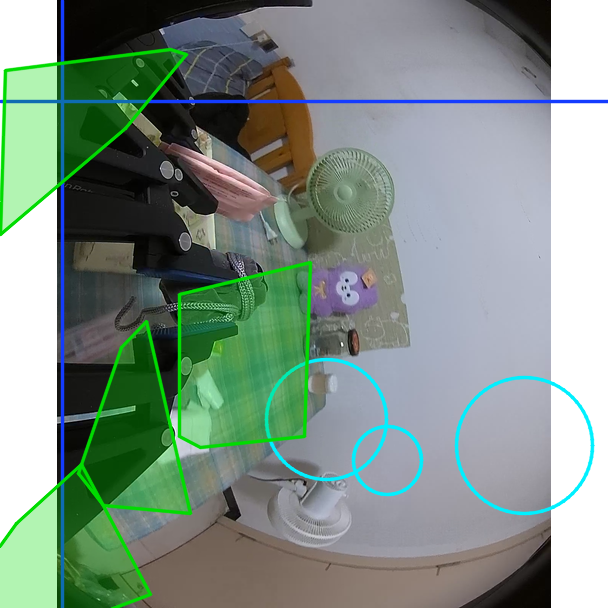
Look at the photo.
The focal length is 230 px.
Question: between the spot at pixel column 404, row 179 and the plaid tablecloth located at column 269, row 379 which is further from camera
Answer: The spot at pixel column 404, row 179.

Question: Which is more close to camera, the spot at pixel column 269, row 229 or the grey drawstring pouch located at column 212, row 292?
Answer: The grey drawstring pouch located at column 212, row 292.

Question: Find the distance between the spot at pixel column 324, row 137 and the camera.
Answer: 71.3 centimeters.

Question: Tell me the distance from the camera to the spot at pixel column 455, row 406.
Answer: 51.5 centimeters.

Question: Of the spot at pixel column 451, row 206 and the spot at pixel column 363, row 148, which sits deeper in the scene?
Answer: The spot at pixel column 363, row 148.

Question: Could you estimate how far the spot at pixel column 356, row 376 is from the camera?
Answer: 67.5 centimeters.

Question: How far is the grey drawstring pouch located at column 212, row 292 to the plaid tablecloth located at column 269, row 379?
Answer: 40.0 centimeters.

